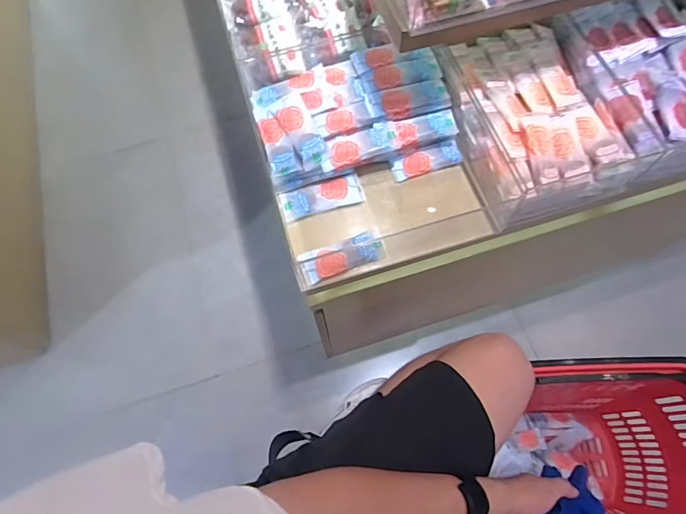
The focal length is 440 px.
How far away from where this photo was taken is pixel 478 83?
64.0cm

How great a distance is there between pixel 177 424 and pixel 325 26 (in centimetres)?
93.1

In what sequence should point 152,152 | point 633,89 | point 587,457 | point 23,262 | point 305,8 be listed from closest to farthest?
point 633,89
point 305,8
point 587,457
point 23,262
point 152,152

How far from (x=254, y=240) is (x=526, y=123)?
2.673 feet

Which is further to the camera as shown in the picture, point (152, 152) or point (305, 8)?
point (152, 152)

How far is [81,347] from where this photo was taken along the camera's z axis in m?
1.123

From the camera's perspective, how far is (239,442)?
1060 mm

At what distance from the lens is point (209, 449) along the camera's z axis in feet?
3.446

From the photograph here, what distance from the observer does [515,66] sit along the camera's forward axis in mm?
647

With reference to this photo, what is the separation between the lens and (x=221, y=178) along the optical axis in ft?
4.395

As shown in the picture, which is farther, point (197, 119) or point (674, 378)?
point (197, 119)

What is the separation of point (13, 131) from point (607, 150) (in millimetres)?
1466

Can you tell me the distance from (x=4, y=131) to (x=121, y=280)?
1.686 ft

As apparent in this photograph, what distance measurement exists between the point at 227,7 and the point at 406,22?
363mm

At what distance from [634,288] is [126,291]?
1.416 m

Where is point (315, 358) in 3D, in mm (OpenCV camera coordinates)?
(-69, 255, 1100)

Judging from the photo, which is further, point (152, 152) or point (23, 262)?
point (152, 152)

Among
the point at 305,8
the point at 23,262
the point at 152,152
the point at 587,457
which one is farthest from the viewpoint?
the point at 152,152

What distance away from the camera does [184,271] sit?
1228 millimetres

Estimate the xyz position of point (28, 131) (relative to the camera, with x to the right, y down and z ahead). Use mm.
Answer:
(-969, -387, 1355)

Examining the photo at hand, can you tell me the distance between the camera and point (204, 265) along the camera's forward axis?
4.058 feet

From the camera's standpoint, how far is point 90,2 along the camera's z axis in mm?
1673

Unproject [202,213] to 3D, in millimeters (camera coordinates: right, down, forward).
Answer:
(-416, -128, 1299)
